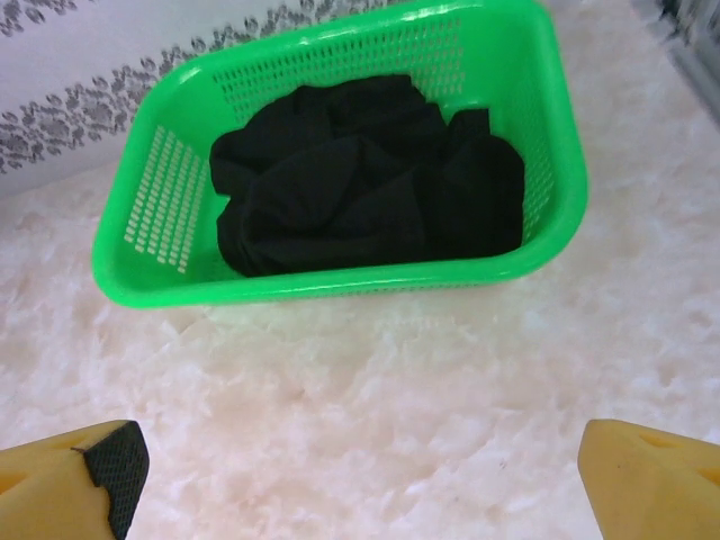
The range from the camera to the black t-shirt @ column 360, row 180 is 13.0 in.
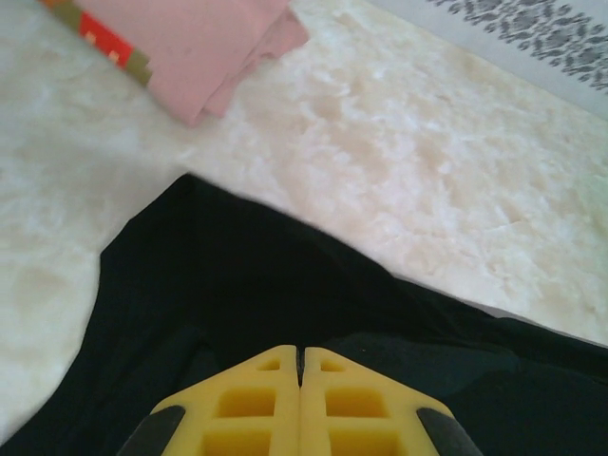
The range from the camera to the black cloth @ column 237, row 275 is 11.7 in.
